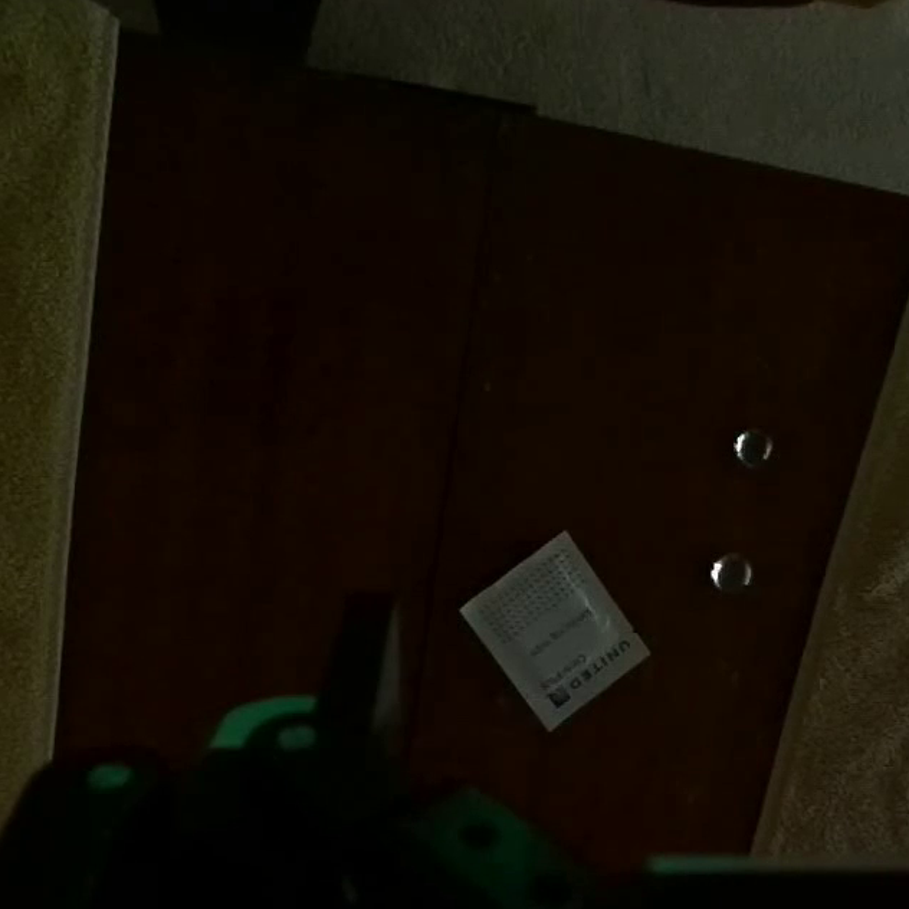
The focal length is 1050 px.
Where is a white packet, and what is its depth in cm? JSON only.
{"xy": [555, 629], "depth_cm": 51.4}
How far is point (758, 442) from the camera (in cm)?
52.3
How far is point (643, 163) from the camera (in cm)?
48.5
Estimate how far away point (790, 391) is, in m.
0.523
